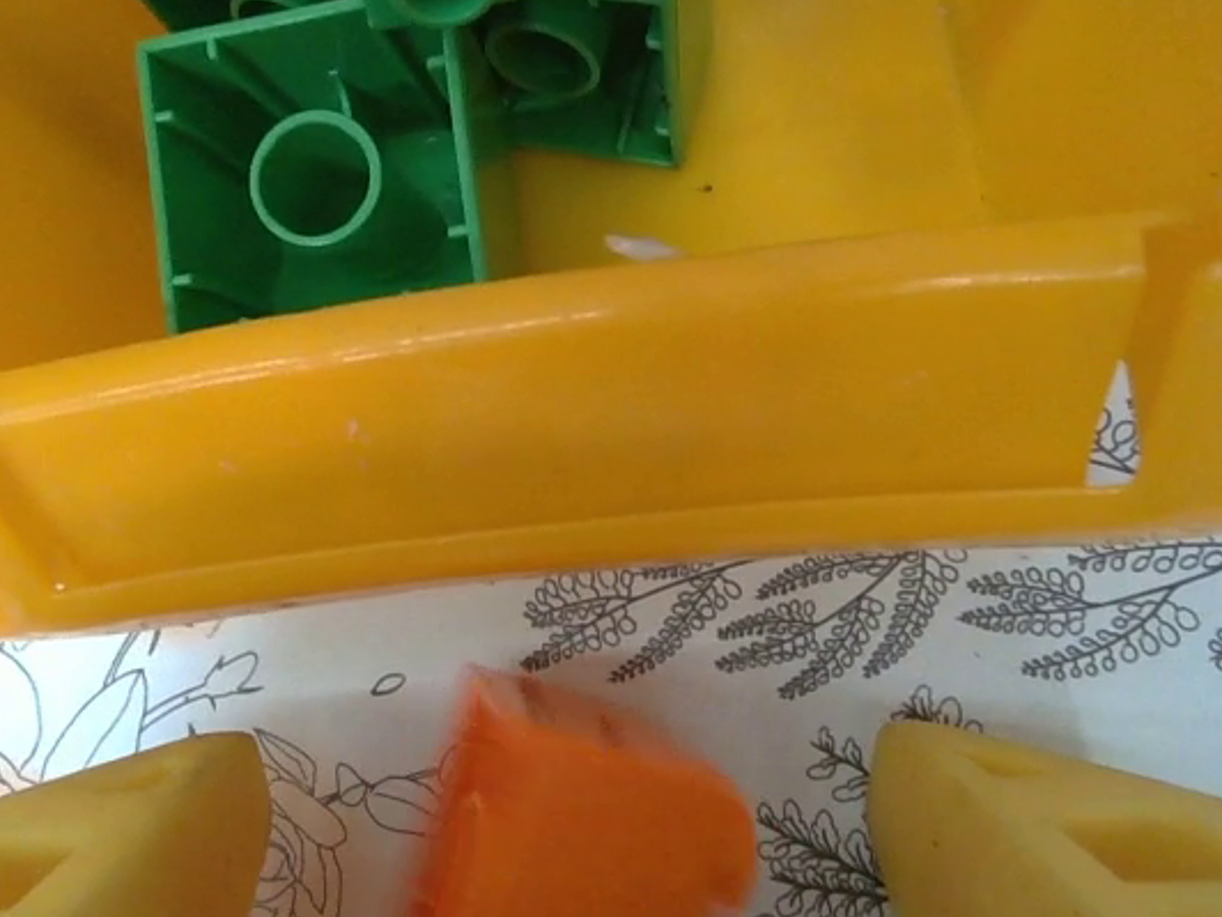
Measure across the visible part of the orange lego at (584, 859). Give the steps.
True span: about 3.3 cm
Endpoints: (441, 820), (743, 903)
Span in the image = sqrt((743 - 441)^2 + (903 - 820)^2) = 313 px
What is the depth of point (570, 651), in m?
0.104
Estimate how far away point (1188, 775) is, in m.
0.090
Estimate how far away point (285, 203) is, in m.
0.088
